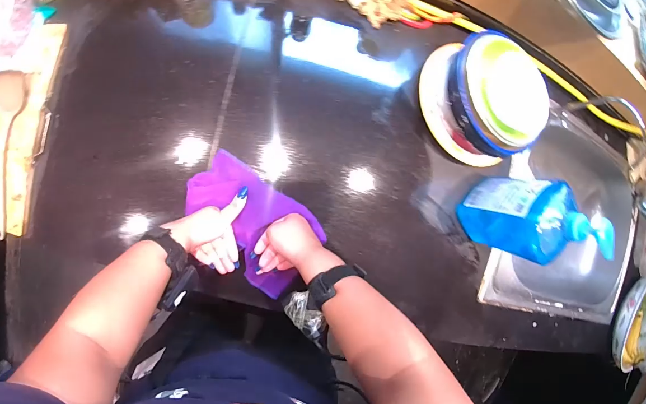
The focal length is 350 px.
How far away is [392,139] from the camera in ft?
1.830

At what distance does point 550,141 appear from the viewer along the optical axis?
75.9 centimetres

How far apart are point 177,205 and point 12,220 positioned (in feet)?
1.054

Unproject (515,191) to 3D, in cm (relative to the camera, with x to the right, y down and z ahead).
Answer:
(28.3, -1.9, 44.4)

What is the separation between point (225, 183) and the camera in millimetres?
481

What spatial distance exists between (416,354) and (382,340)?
41mm

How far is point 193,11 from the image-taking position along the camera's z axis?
1.858 feet

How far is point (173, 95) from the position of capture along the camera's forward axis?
1.607 ft

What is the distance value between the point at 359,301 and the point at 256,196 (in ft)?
0.716

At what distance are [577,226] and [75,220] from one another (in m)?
0.746

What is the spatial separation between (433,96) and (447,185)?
0.151 m

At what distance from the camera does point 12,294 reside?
1059mm

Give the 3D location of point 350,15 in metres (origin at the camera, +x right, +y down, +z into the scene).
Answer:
(0.061, -0.315, 0.529)

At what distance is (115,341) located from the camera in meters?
0.258

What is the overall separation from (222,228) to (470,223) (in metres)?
0.395

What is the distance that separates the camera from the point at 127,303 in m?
0.281

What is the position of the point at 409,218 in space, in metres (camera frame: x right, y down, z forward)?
(0.144, 0.025, 0.556)

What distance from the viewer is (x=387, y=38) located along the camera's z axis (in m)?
0.555
